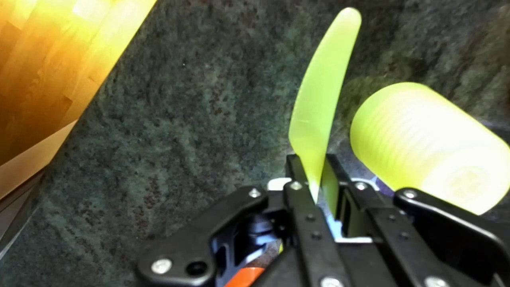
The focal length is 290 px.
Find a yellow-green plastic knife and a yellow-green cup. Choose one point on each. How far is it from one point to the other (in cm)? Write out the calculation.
Yellow-green plastic knife: at (320, 91), depth ≈ 15.2 cm
Yellow-green cup: at (426, 139), depth ≈ 16.3 cm
Offset in the image plane ≈ 6.6 cm
Depth offset = 16.3 - 15.2 = 1.1 cm
Straight-line distance = √(offset in the image plane² + depth offset²) = √(6.6² + 1.1²) = 6.7 cm
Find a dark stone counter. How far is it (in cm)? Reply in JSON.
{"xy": [179, 119], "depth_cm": 22.8}
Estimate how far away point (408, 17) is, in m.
0.202
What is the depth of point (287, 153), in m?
0.243
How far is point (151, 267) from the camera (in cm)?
8.2
